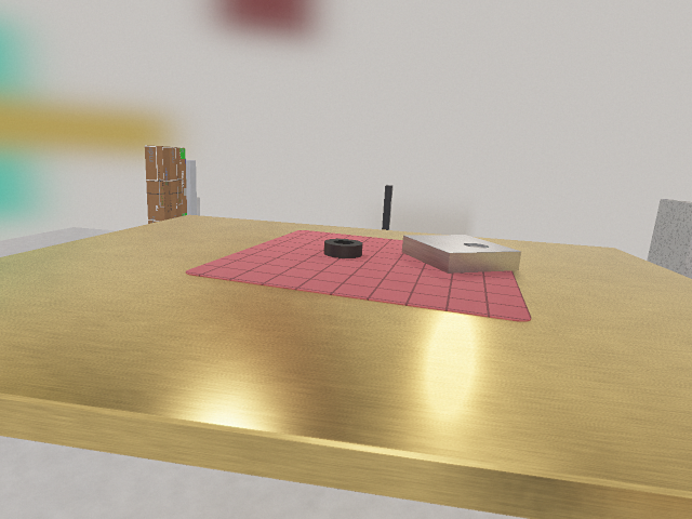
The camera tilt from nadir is 77 degrees.
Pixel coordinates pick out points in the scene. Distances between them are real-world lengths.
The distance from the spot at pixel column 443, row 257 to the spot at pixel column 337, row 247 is 15.3cm.
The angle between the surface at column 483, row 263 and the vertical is 0 degrees.
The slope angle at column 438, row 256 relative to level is 90 degrees.
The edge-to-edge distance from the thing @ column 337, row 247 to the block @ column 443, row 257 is 7.5cm.
